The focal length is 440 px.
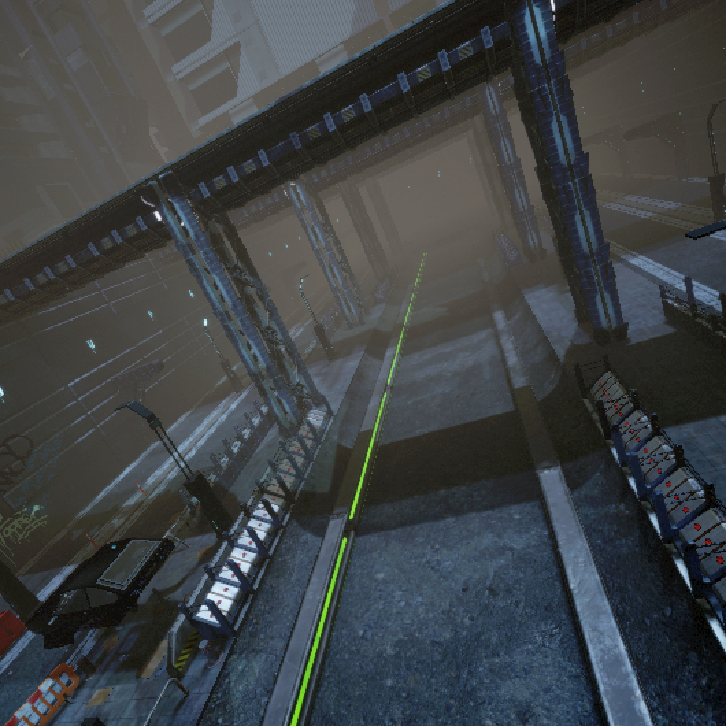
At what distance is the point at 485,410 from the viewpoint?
1779 cm

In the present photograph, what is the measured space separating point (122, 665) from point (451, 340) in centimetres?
2100

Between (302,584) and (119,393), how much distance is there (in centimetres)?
2046

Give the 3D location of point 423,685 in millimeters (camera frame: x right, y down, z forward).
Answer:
(1284, 6778, 9191)

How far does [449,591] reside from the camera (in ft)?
36.0

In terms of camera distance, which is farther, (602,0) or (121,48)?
(121,48)

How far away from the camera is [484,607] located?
10189 mm

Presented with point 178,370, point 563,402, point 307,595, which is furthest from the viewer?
point 178,370

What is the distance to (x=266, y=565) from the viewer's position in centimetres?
1302

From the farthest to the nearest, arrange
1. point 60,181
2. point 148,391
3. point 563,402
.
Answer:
point 60,181 → point 148,391 → point 563,402

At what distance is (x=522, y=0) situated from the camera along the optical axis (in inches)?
495

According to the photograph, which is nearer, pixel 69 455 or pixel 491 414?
pixel 491 414

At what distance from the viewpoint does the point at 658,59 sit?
32.1m

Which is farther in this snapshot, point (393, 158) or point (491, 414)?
point (393, 158)

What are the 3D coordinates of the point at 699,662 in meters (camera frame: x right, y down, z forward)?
(5.52, 4.91, 7.15)

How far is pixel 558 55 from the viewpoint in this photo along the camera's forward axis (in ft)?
42.5

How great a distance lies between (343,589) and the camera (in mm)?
12454

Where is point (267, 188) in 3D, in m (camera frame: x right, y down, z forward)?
(-3.73, -6.84, 17.22)

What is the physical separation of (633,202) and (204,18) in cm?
4960

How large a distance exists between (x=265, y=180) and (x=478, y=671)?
16.3 metres

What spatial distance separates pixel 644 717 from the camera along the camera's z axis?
6695mm

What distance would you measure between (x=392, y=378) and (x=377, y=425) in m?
4.77

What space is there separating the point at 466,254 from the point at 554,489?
3965cm
